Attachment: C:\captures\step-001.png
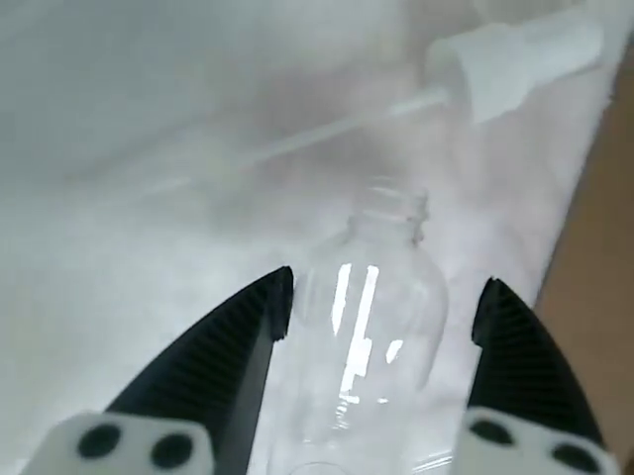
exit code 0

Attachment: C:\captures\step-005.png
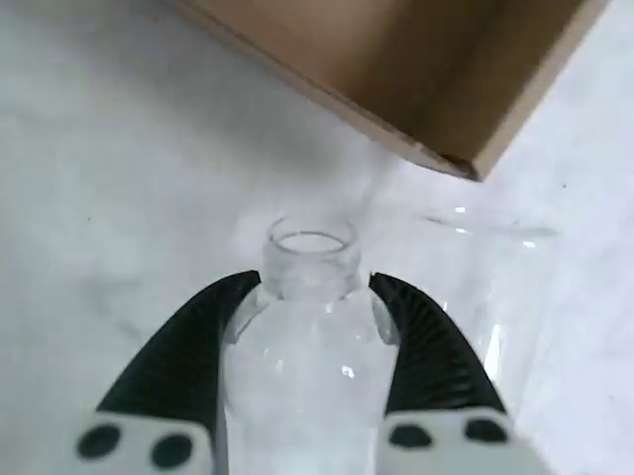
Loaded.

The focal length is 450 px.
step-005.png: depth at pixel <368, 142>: 0.141 m
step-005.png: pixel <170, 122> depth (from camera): 0.137 m
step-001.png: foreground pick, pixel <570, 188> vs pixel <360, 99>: Pixel <360, 99>
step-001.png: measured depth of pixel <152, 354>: 0.143 m
